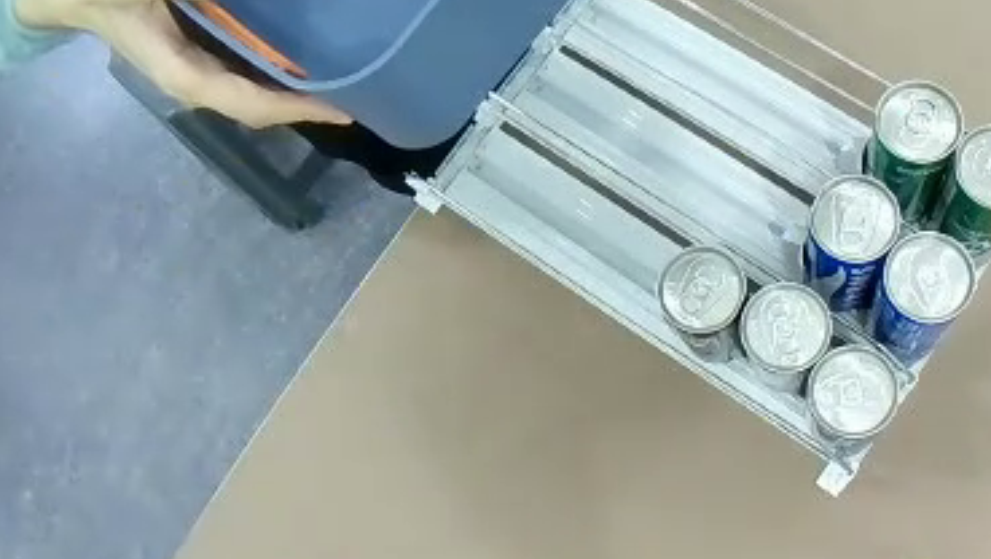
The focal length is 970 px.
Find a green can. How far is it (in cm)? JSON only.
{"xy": [919, 119], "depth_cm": 53.4}
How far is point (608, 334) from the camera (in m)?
0.684
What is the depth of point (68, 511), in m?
1.689
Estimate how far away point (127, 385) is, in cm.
173.2
